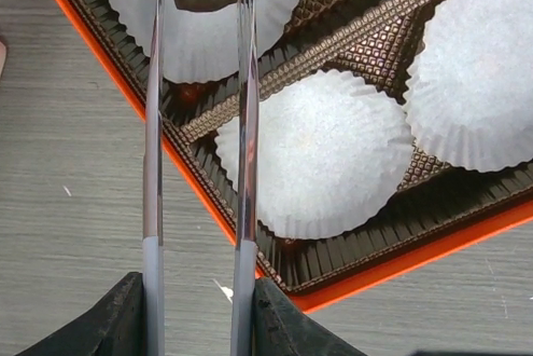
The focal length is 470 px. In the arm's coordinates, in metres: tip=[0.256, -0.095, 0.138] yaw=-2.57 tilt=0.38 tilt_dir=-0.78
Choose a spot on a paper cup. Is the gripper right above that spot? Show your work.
Paper cup: pixel (518, 70)
Going straight down, the gripper lands at: (211, 194)
Gap right in the image ≈ 0.139 m
Gap up in the image ≈ 0.050 m
Image right, in the arm's axes = (cos(yaw), sin(yaw)) = (cos(-2.57), sin(-2.57)) = (-0.841, -0.541)
Image up, in the arm's axes = (-sin(yaw), cos(yaw)) = (0.541, -0.841)
Move = gap right · image right + gap up · image up = 0.139 · (-0.841, -0.541) + 0.050 · (0.541, -0.841) = (-0.090, -0.117) m
New position = tip + move = (0.256, -0.095) + (-0.090, -0.117) = (0.166, -0.212) m
Distance to move = √((-0.090)² + (-0.117)²) = 0.148 m
Lined up (within 0.02 m)? 0.148 ≥ 0.02, so no
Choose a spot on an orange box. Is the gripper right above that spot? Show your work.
Orange box: pixel (363, 12)
Going straight down, the gripper lands at: (211, 194)
Gap right in the image ≈ 0.057 m
Gap up in the image ≈ 0.076 m
Image right, in the arm's axes = (cos(yaw), sin(yaw)) = (cos(-2.57), sin(-2.57)) = (-0.841, -0.541)
Image up, in the arm's axes = (-sin(yaw), cos(yaw)) = (0.541, -0.841)
Move = gap right · image right + gap up · image up = 0.057 · (-0.841, -0.541) + 0.076 · (0.541, -0.841) = (-0.007, -0.095) m
New position = tip + move = (0.256, -0.095) + (-0.007, -0.095) = (0.249, -0.190) m
Distance to move = √((-0.007)² + (-0.095)²) = 0.095 m
Lined up (within 0.02 m)? 0.095 ≥ 0.02, so no
